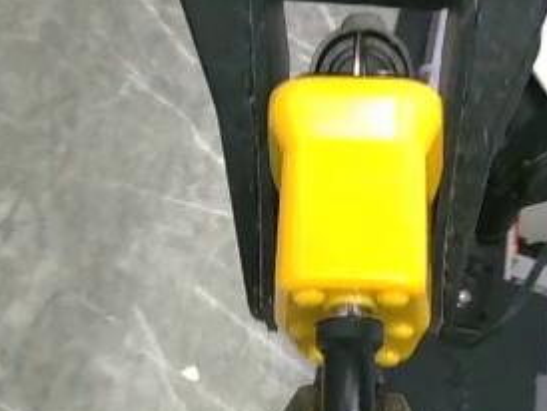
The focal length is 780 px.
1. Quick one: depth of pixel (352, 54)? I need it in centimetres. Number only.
14.0
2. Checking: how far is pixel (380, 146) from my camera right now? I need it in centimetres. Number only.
12.0
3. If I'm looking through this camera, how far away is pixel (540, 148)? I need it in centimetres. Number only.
45.7
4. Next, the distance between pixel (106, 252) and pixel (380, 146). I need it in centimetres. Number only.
39.6
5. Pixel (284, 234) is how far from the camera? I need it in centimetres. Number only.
11.7
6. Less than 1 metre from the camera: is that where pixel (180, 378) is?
Yes.
